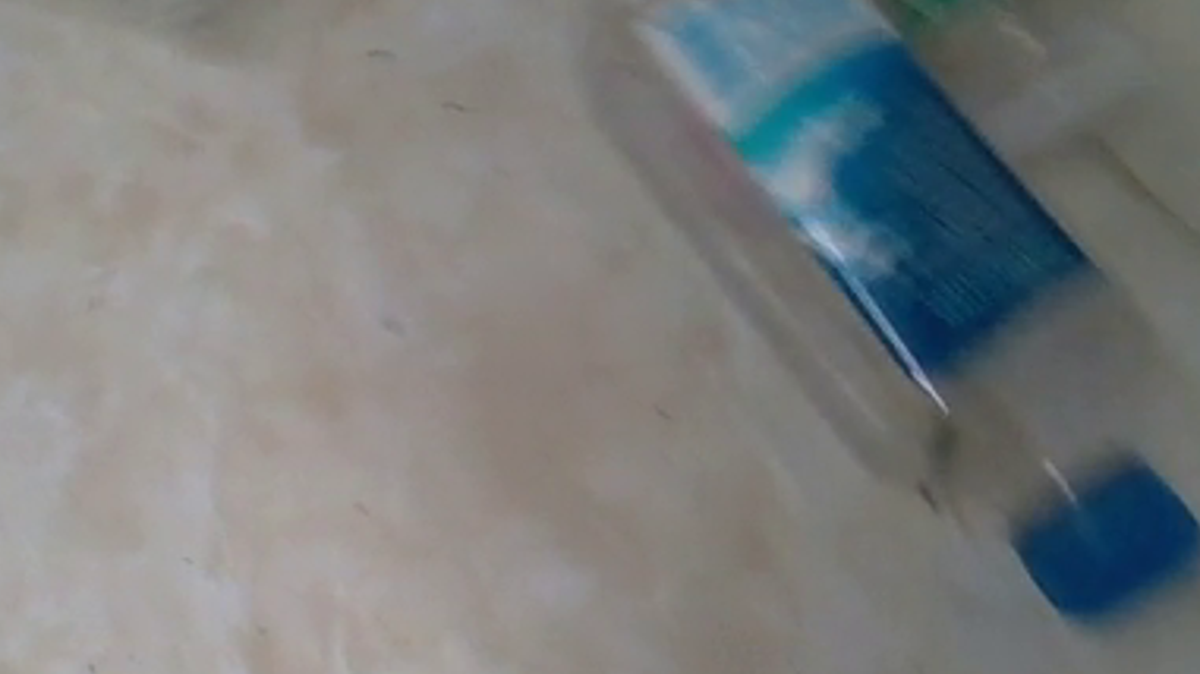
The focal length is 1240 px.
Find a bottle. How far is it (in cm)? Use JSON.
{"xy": [943, 322], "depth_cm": 22.2}
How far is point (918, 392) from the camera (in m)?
0.228
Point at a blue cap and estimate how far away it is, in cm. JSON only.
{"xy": [1125, 536], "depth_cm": 22.6}
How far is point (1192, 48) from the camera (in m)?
0.251
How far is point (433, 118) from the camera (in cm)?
29.3
